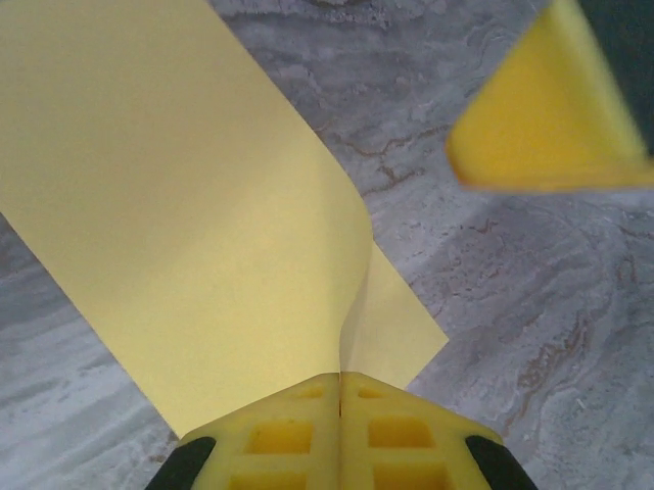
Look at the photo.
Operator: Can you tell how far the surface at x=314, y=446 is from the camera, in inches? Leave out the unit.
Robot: 2.4
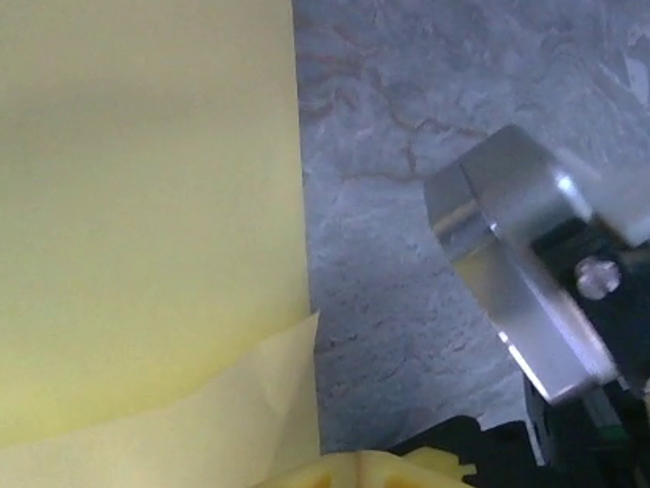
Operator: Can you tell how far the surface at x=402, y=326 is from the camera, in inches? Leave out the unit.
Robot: 7.3
